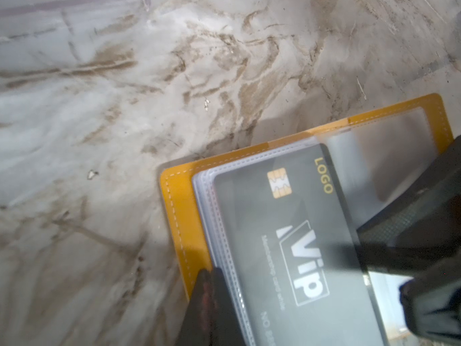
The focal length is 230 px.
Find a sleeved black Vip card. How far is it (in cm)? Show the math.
Location: (308, 301)
Opposite edges: (237, 276), (354, 243)
Span in pixels = √((354 - 237)² + (276 - 243)²) = 122 px
Actual span ≈ 5.2 cm
Depth = focal length · actual span / span in pixels = 230 · 5.2 / 122 = 9.8 cm
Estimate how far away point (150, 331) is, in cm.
8.9
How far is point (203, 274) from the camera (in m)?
0.089
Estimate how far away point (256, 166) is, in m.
0.097
